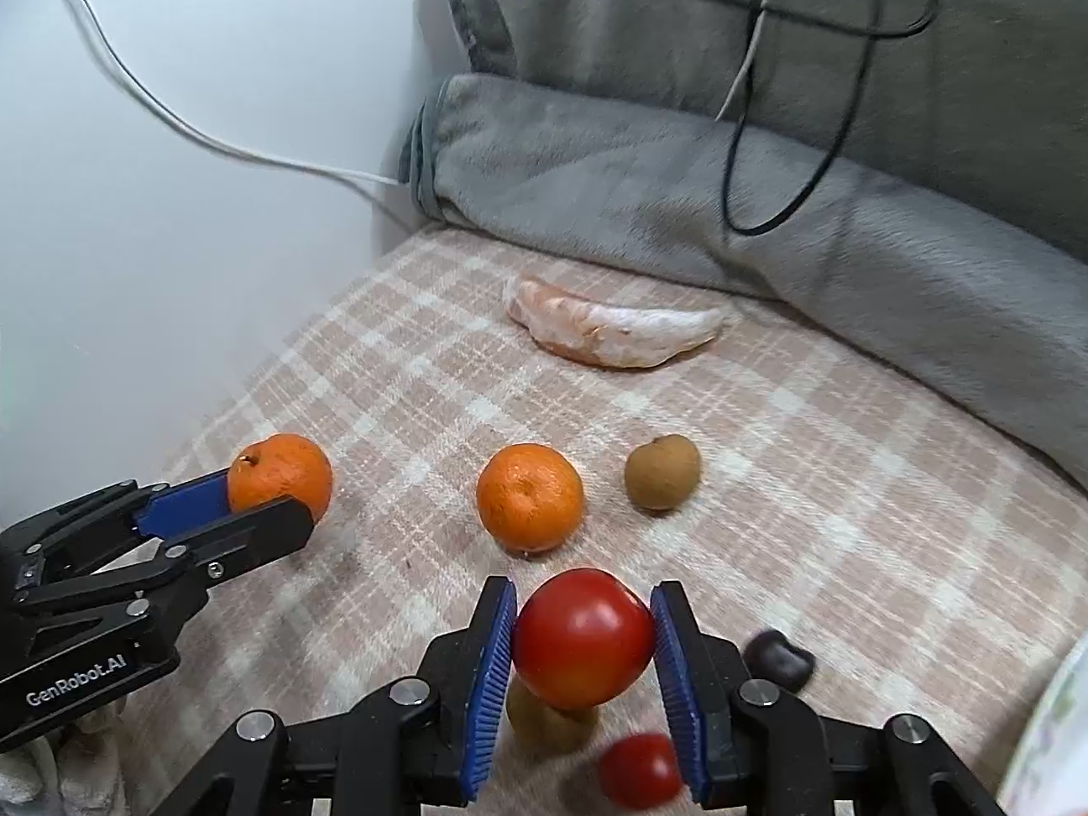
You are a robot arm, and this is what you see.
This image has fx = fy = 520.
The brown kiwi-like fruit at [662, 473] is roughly 2.9 cm across.
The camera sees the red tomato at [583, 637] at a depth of 10.0 cm.
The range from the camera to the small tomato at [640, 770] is 12.0 cm.
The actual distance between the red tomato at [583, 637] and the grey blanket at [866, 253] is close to 18.1 cm.
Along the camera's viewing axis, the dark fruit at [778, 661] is 13.1 cm out.
